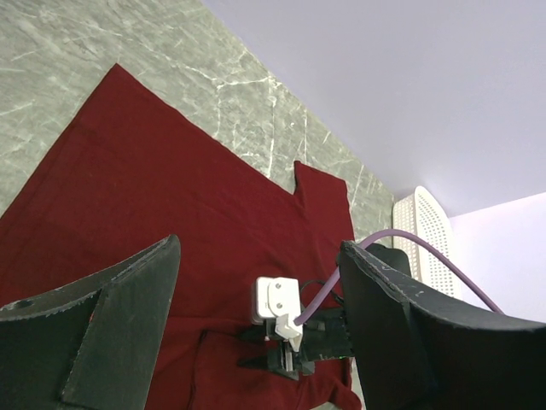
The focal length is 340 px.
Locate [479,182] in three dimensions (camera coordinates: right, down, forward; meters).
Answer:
(0.562, -0.067, 0.897)

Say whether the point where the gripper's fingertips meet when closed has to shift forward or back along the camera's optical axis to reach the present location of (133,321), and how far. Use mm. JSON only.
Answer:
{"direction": "back", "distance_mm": 48}

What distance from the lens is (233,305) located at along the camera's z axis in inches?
18.44

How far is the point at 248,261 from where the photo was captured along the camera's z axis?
510mm

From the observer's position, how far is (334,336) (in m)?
0.360

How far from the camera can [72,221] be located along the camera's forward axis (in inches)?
14.01

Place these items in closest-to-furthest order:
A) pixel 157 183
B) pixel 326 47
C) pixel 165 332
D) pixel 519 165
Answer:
pixel 165 332, pixel 157 183, pixel 326 47, pixel 519 165

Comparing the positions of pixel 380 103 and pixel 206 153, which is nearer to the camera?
pixel 206 153

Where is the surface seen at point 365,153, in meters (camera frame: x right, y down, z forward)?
(0.248, -0.142, 0.881)

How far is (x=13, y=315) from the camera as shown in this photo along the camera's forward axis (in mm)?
63

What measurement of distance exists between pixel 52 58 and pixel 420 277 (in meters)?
0.802

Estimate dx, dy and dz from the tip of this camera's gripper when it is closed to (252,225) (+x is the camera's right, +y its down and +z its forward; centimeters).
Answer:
(-2.6, 1.3, 39.2)

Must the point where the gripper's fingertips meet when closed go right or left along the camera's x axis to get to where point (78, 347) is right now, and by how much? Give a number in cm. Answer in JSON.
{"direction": "left", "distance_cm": 3.7}

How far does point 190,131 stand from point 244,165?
10.9cm

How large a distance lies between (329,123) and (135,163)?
0.526m

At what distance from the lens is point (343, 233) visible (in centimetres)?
72.8

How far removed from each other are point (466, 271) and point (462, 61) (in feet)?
1.901

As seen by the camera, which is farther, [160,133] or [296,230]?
[296,230]

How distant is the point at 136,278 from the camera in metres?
0.104

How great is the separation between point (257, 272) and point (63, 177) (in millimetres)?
290

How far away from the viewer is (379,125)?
2.613ft

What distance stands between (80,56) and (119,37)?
0.253 ft

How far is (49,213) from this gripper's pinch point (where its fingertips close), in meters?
0.296

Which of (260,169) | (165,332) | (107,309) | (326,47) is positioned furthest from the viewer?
(326,47)

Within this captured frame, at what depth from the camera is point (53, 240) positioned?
0.338 meters

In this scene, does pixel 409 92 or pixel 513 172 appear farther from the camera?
pixel 513 172

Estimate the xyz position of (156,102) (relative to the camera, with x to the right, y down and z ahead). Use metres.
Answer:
(-0.167, -0.151, 0.482)
